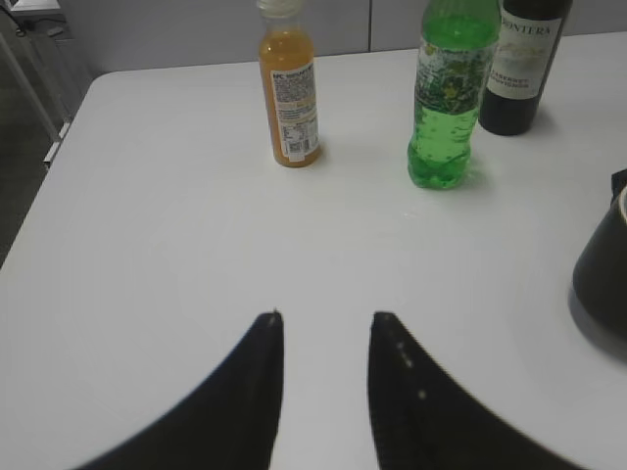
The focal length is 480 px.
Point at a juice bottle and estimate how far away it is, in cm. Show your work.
Position in the image: (291, 88)
Edges: (262, 85), (314, 81)
Size in pixels = sqrt((314 - 262)**2 + (85 - 81)**2) = 52 px
Real size ~ 4.9 cm
Depth = focal length * real size / size in pixels = 480 * 4.9 / 52 = 45.2 cm
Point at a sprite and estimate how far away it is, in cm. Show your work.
Position in the image: (448, 98)
Edges: (415, 88), (480, 96)
Size in pixels = sqrt((480 - 415)**2 + (96 - 88)**2) = 65 px
Real size ~ 5.5 cm
Depth = focal length * real size / size in pixels = 480 * 5.5 / 65 = 40.6 cm
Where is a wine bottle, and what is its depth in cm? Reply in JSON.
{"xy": [524, 64], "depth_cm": 48.1}
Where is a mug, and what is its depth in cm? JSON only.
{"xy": [602, 279], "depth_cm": 33.1}
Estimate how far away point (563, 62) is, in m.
0.665
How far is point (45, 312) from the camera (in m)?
0.405
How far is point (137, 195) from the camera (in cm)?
50.2
